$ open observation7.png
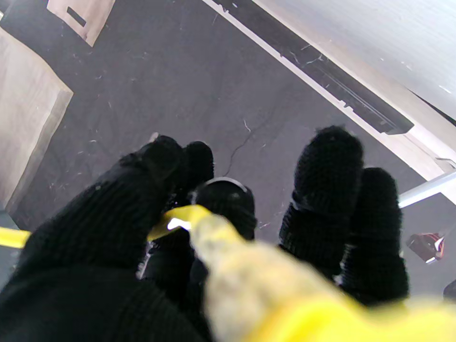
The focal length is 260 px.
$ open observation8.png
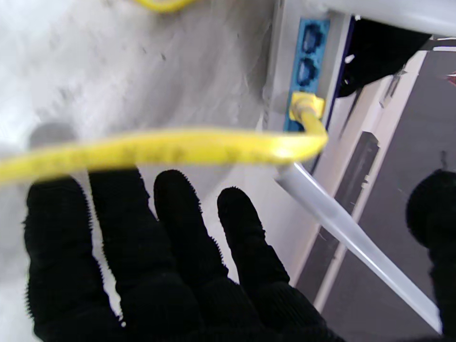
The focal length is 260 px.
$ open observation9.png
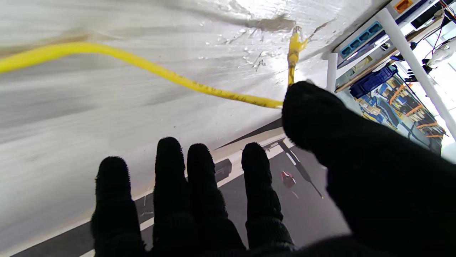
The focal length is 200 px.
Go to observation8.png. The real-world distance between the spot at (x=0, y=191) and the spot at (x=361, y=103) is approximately 67.6 centimetres.
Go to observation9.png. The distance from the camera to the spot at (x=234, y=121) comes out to 37.5 centimetres.
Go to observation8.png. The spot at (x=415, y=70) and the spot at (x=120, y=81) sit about 72.7 centimetres from each other.
